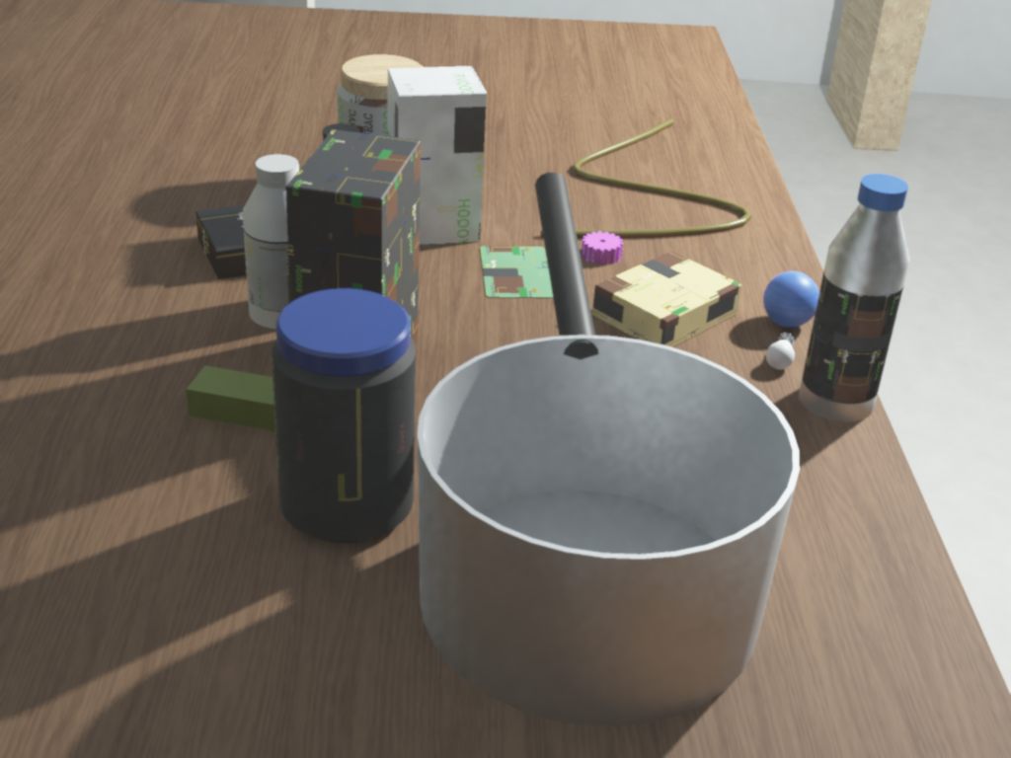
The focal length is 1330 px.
the bulb at pixel (781, 352) camera range (mm): 968
the card at pixel (515, 272) camera range (mm): 1084
the block at pixel (232, 398) camera range (mm): 878
the jar at pixel (345, 414) camera range (mm): 735
pixel (854, 68) camera range (mm): 3564
pixel (247, 732) camera range (mm): 667
camera-to-pixel (785, 411) distance (mm): 935
